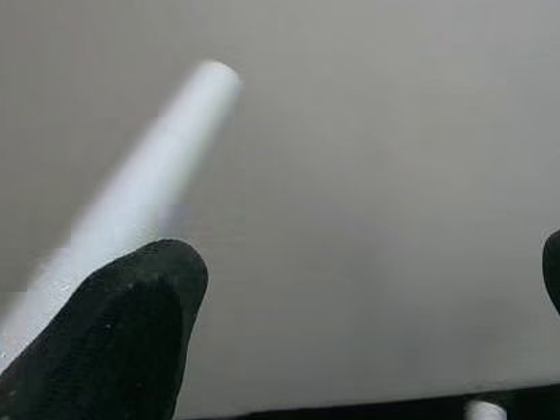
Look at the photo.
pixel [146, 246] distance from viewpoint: 96 mm
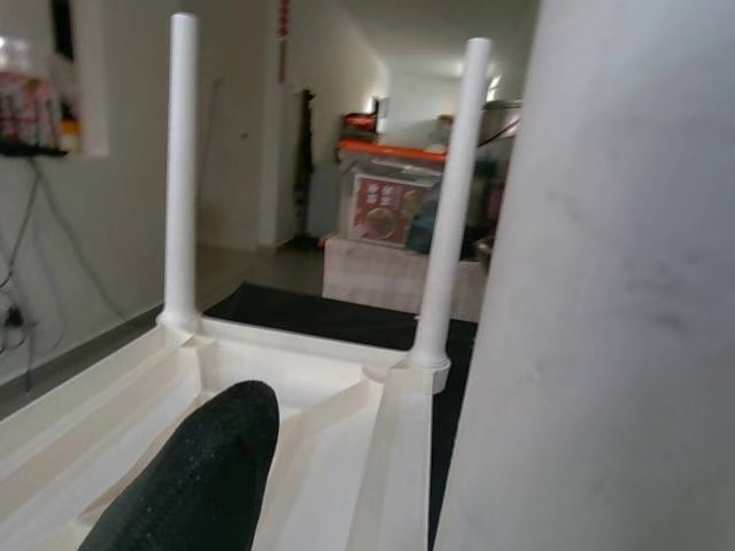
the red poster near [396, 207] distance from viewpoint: 1326 mm
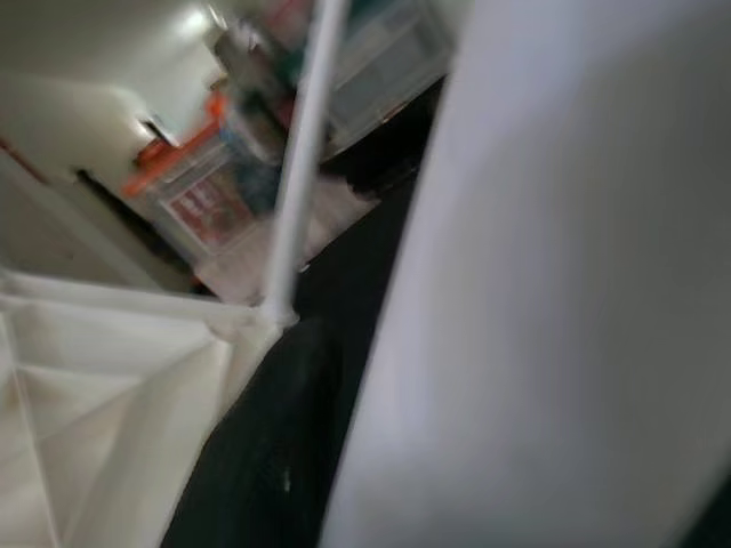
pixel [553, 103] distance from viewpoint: 96 mm
